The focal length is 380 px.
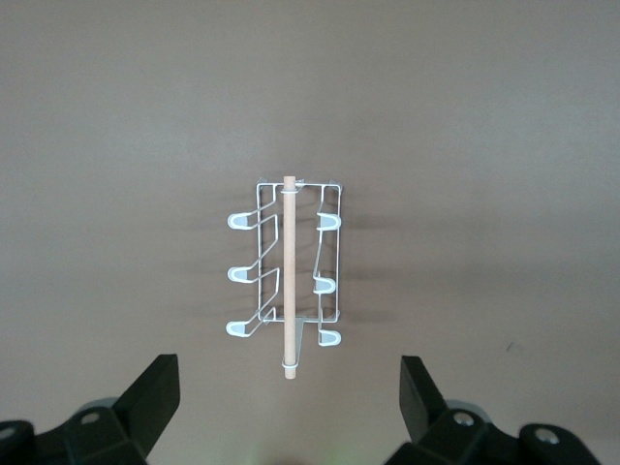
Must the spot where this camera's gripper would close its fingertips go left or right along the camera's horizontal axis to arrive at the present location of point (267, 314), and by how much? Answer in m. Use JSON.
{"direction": "left", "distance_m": 0.066}

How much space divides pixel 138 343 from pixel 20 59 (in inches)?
19.50

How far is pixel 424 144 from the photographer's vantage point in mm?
586

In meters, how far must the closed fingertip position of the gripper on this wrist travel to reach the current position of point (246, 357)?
0.53

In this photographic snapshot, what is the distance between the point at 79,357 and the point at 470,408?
70.1 centimetres

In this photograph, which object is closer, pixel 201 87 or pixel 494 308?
pixel 201 87

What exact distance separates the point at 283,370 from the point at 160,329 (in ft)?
0.74

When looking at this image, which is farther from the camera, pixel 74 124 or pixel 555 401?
pixel 555 401

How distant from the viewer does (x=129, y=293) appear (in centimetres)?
64.4

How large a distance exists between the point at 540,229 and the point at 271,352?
19.29 inches

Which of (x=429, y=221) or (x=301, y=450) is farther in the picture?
(x=301, y=450)

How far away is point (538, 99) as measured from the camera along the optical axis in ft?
1.87

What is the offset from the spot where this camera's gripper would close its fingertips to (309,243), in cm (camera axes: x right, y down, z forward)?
(0.5, -5.1, 45.2)

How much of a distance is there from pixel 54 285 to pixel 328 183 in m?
0.51

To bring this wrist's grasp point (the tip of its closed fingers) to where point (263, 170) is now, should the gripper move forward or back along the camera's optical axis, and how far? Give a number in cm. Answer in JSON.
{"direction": "forward", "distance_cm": 43.8}

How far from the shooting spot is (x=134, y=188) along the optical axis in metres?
0.61

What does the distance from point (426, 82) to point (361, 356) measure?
457 millimetres

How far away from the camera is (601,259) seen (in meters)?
0.61

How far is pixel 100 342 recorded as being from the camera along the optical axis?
0.66 m

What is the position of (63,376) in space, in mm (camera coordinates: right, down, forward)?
(-453, 253, 674)

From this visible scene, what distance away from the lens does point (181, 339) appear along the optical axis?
2.148 ft

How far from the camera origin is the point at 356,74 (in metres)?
0.57

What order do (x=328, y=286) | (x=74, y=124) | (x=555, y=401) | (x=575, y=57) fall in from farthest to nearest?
(x=555, y=401), (x=74, y=124), (x=575, y=57), (x=328, y=286)

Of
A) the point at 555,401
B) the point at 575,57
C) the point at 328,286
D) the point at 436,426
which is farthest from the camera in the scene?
the point at 555,401

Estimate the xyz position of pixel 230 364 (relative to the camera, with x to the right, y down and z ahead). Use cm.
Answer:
(-14.6, 22.6, 66.0)

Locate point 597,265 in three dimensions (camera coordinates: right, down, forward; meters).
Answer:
(0.464, 0.048, 0.608)

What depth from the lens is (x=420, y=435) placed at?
12.1 centimetres
